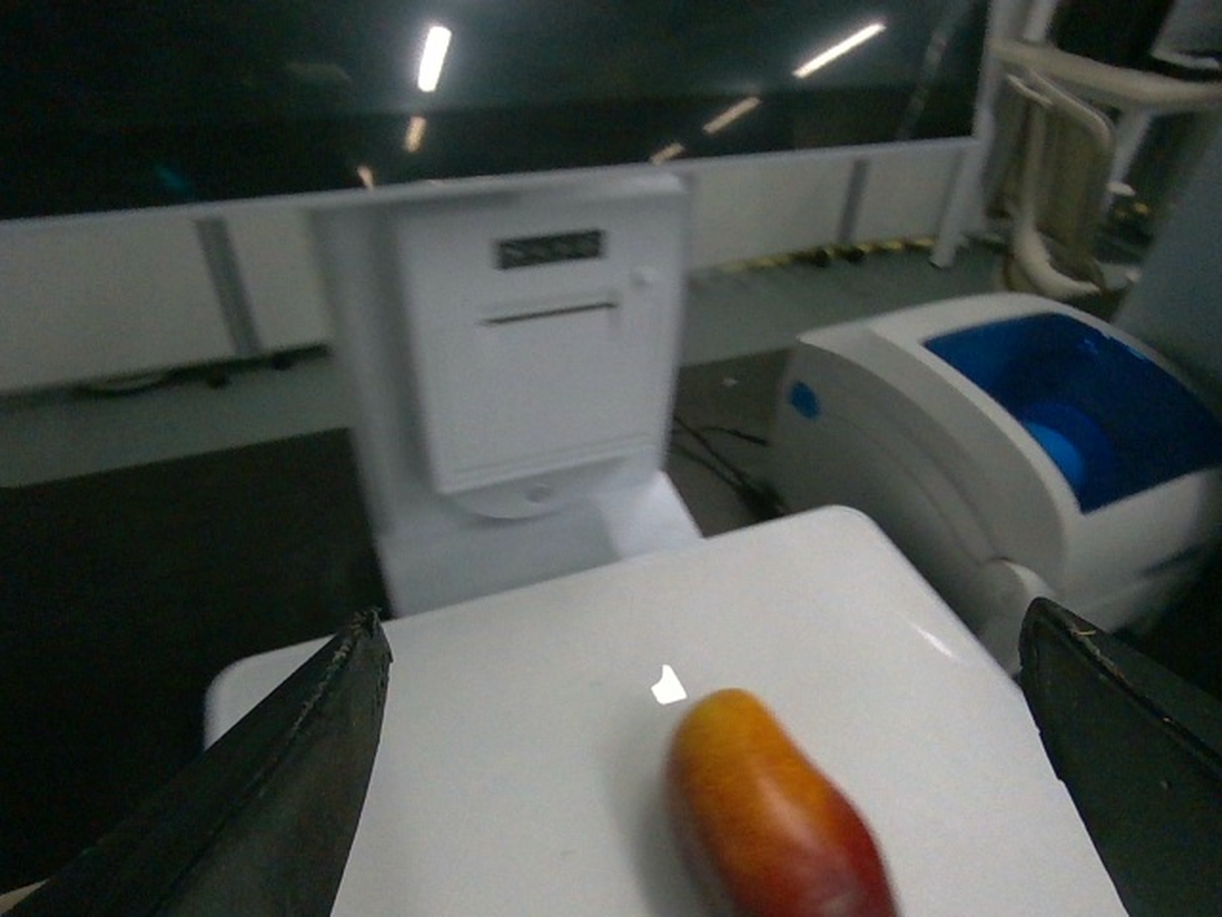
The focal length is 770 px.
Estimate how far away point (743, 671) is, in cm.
36.1
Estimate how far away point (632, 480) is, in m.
0.445
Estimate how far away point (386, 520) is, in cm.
41.1
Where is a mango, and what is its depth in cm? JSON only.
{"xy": [776, 814], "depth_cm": 25.2}
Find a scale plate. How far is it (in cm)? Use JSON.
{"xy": [497, 763], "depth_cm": 31.6}
